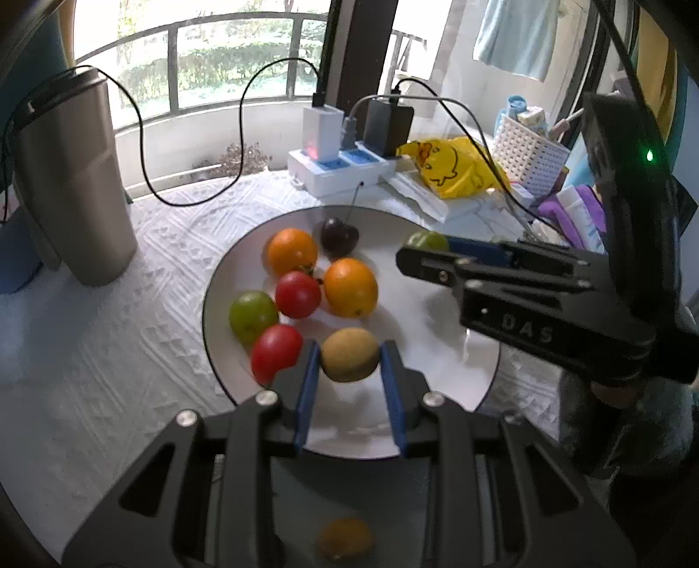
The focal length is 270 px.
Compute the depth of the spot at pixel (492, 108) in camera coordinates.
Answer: 1.449m or so.
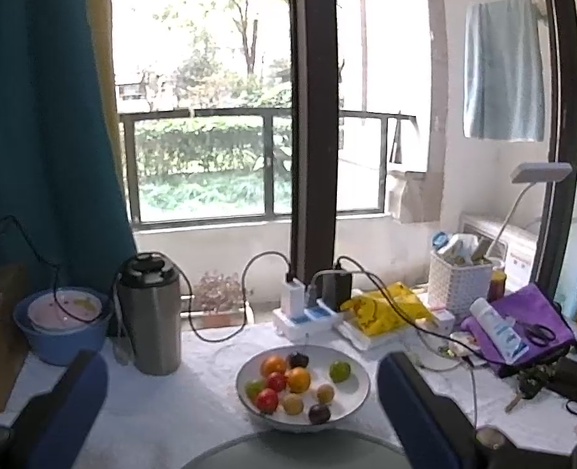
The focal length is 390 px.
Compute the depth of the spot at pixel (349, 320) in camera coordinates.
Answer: 0.661m or so.
